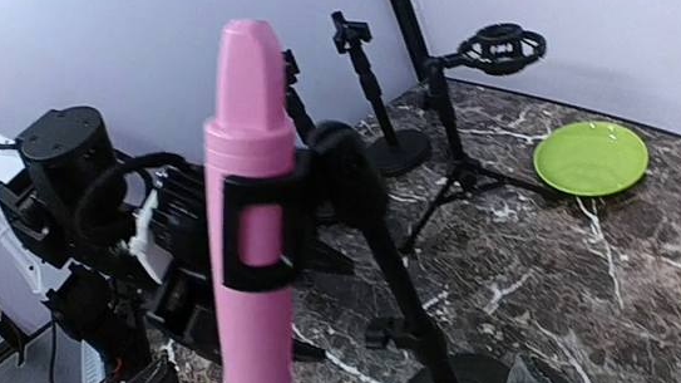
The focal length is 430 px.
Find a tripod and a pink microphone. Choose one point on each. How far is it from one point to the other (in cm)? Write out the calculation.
Tripod: pixel (499, 49), depth ≈ 41.2 cm
Pink microphone: pixel (248, 136), depth ≈ 13.7 cm
Difference across the image ≈ 22.1 cm
Depth difference = 41.2 - 13.7 = 27.5 cm
Distance = √(difference across the image² + depth difference²) = √(22.1² + 27.5²) = 35.3 cm
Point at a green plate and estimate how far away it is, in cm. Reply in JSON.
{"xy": [586, 158], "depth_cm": 49.7}
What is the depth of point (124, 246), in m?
0.255
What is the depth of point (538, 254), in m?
0.422
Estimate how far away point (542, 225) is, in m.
0.451
